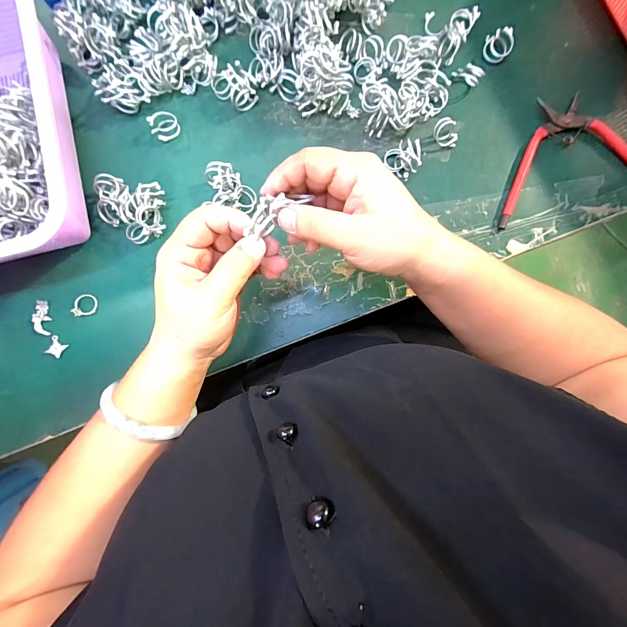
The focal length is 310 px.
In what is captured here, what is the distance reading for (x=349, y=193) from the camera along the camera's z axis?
200 mm

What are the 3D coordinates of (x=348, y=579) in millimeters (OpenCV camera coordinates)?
(12, 95, 111)

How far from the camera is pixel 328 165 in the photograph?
0.194m

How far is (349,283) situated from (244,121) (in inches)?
7.95

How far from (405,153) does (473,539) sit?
0.302m

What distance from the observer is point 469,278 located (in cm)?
21.5

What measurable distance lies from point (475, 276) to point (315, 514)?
17.8 cm

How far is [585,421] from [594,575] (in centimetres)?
6.3

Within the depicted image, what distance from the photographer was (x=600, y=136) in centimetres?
30.1

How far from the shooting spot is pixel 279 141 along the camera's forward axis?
320 mm

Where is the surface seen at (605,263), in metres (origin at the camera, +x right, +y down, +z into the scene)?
(0.954, -0.165, 1.022)

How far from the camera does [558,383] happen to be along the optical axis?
9.70 inches

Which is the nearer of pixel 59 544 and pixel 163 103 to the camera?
pixel 59 544

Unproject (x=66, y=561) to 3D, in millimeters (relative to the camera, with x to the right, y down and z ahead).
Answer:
(-157, 158, 199)

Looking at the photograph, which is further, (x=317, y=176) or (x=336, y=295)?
(x=336, y=295)

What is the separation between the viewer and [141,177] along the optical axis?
0.320 m

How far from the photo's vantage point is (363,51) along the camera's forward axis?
0.316 metres

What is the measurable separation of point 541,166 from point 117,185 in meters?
0.421

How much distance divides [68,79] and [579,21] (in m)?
0.536

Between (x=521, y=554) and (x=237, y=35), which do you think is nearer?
(x=521, y=554)

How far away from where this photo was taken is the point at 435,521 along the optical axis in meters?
0.129

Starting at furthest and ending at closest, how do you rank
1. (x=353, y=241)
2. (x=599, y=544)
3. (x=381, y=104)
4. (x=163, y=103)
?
(x=163, y=103), (x=381, y=104), (x=353, y=241), (x=599, y=544)

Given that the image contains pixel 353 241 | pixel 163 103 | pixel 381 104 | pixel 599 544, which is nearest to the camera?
pixel 599 544
